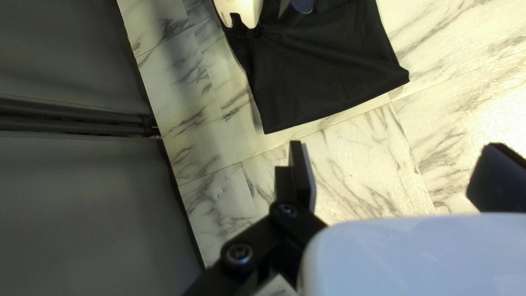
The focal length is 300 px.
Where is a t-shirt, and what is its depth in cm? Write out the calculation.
Location: (328, 77)
Edge pixels: (247, 78), (382, 23)
Size in pixels = sqrt((382 - 247)**2 + (78 - 23)**2) = 146 px
Physical size ~ 25.9 cm
Distance from the camera = focal length * physical size / size in pixels = 300 * 25.9 / 146 = 53.2 cm
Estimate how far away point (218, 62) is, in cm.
61.7
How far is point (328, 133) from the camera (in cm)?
55.4
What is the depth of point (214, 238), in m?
0.63
